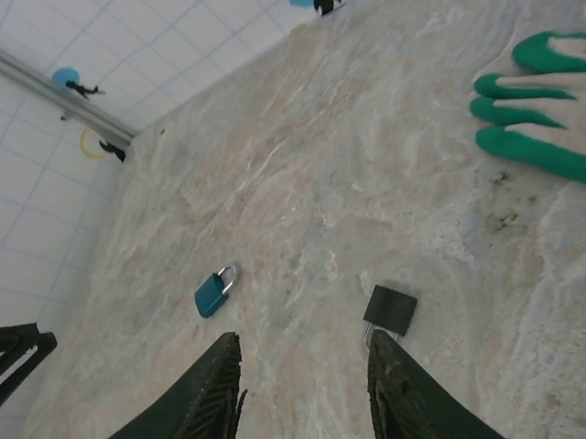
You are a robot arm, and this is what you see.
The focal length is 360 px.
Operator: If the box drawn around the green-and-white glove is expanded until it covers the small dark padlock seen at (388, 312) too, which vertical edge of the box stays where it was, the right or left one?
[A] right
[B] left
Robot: [A] right
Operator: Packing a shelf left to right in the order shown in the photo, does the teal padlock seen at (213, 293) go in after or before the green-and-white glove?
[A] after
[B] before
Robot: [B] before
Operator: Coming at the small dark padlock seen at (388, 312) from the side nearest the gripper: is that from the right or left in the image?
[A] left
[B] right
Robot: [A] left
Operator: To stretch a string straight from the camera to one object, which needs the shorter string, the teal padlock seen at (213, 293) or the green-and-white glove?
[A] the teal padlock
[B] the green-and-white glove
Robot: [B] the green-and-white glove
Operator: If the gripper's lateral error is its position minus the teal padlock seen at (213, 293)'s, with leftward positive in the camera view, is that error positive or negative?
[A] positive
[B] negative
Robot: [B] negative
